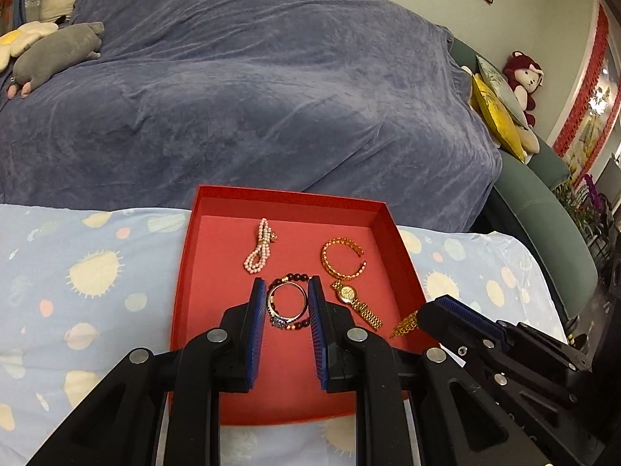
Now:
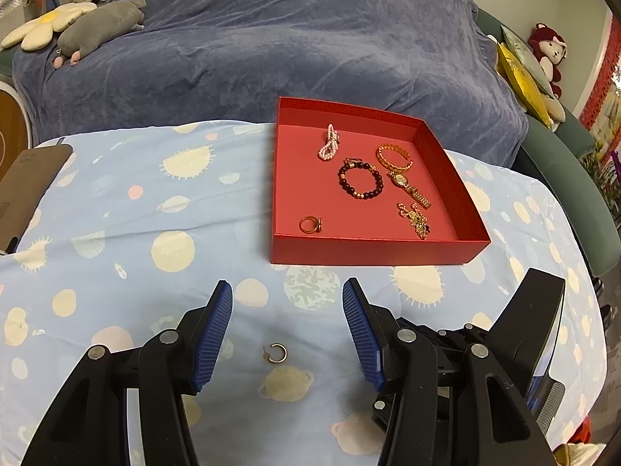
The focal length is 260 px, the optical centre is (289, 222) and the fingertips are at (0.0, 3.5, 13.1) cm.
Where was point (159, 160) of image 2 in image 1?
[67, 266]
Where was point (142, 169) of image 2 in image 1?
[52, 277]
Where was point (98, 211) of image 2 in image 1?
[16, 323]
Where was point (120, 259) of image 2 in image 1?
[40, 389]
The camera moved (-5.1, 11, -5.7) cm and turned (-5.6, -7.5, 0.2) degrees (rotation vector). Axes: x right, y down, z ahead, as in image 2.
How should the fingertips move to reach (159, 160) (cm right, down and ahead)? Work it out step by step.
In image 1: (67, 266)
Lens distortion: too large to triangulate
Depth ≈ 30.4 cm
Right of the camera ≈ -17.0 cm
Down from the camera ≈ -8.2 cm
Offset = (right, down, depth) − fingertips = (-17.0, -8.2, 30.4) − (0.0, 3.5, 13.1) = (-17.0, -11.7, 17.3) cm
Would the fingertips close on that exact spot? no
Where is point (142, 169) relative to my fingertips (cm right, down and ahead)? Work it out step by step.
In image 1: (52, 277)
Lens distortion: too large to triangulate
Depth ≈ 29.1 cm
Right of the camera ≈ -18.8 cm
Down from the camera ≈ -6.8 cm
Offset = (right, down, depth) − fingertips = (-18.8, -6.8, 29.1) − (0.0, 3.5, 13.1) = (-18.8, -10.3, 16.0) cm
Would the fingertips close on that exact spot? no
